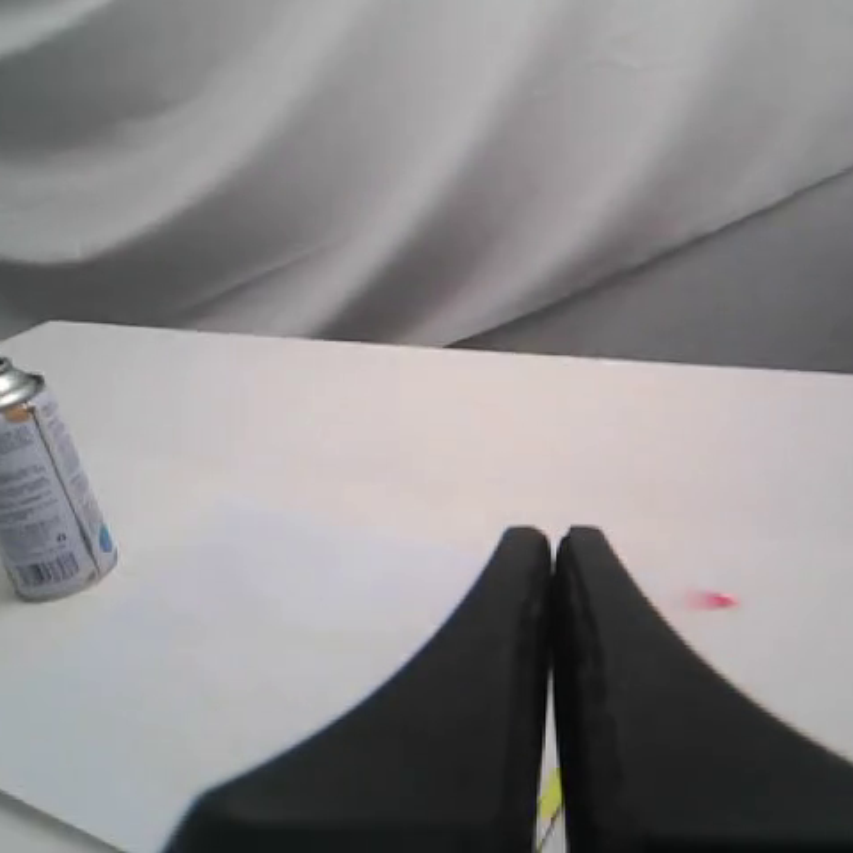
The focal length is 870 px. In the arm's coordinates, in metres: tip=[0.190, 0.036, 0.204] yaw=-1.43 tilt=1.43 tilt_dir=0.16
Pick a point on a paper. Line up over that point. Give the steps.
Paper: pixel (242, 660)
Spot straight below the gripper: below the picture
Offset right in the picture ≈ -0.196 m
Offset up in the picture ≈ 0.268 m
Picture right, in the arm's axes = (cos(yaw), sin(yaw)) = (cos(-1.43), sin(-1.43)) = (0.140, -0.990)
Picture up, in the arm's axes = (-sin(yaw), cos(yaw)) = (0.990, 0.140)
Move = offset right × picture right + offset up × picture up = -0.196 × (0.140, -0.990) + 0.268 × (0.990, 0.140) = (0.238, 0.232) m
New position = tip + move = (0.190, 0.036) + (0.238, 0.232) = (0.428, 0.268) m
Distance to move = √(0.238² + 0.232²) = 0.332 m
Lined up before the move (within 0.02 m)? 0.332 ≥ 0.02, so no
